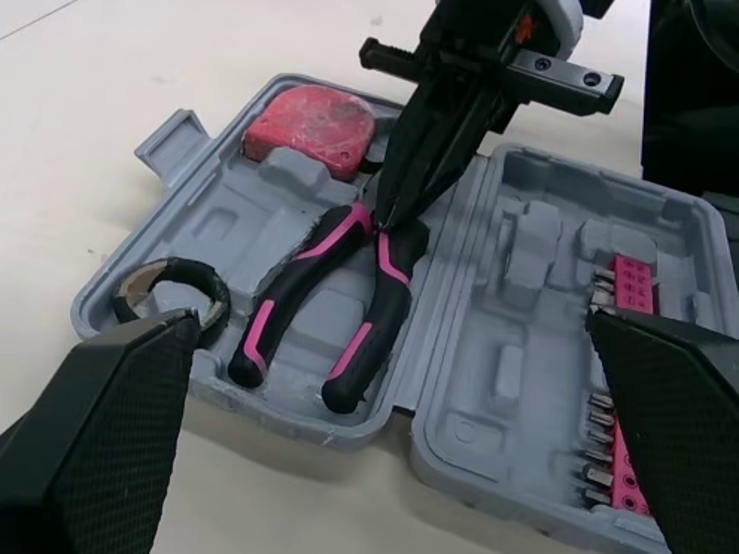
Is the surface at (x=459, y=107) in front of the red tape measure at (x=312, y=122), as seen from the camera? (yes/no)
Yes.

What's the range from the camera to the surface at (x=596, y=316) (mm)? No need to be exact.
Approximately 101 millimetres.

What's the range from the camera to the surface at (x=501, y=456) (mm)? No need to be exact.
Approximately 203 millimetres.

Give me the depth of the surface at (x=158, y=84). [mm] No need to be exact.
Approximately 346 millimetres.

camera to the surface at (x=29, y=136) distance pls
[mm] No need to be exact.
Approximately 298 millimetres.

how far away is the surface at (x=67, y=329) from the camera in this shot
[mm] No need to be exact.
Approximately 222 millimetres.

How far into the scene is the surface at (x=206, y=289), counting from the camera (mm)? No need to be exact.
Approximately 228 millimetres.

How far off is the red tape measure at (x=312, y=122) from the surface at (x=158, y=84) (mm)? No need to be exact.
Approximately 110 millimetres.

